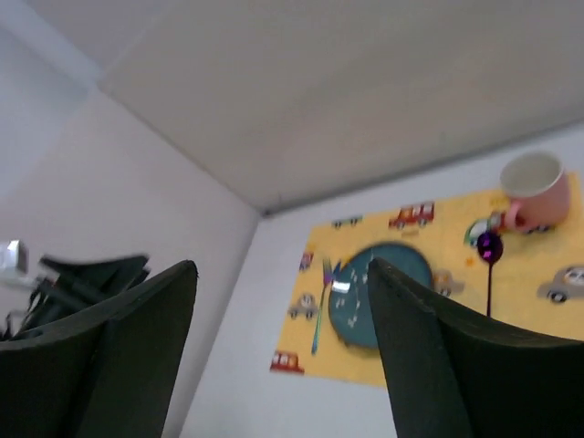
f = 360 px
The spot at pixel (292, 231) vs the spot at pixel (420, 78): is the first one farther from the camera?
Yep.
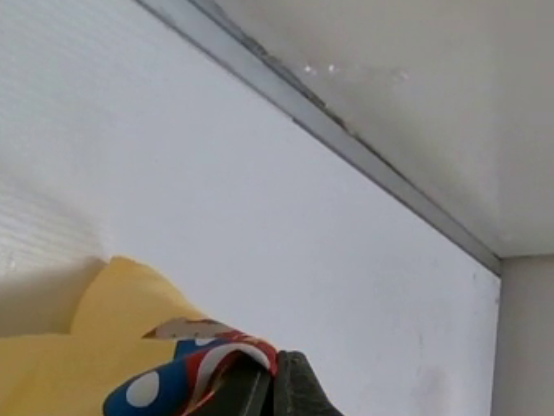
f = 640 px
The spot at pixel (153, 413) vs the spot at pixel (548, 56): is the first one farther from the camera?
Nope.
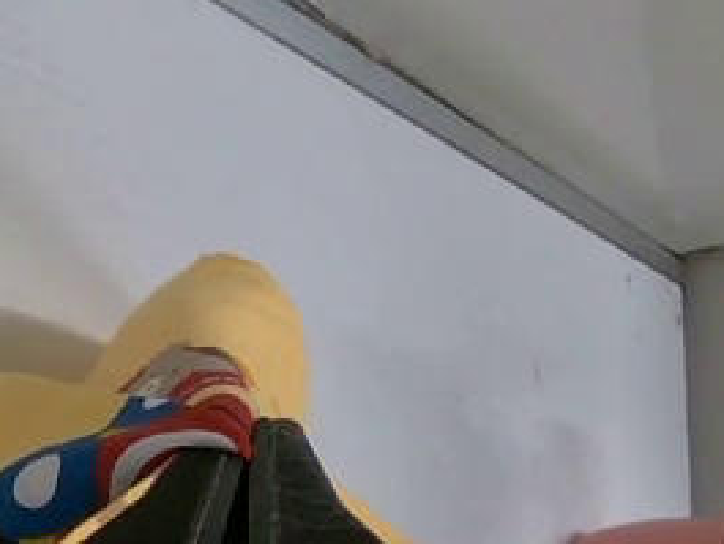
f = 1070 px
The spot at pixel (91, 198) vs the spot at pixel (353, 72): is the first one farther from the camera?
Nope.
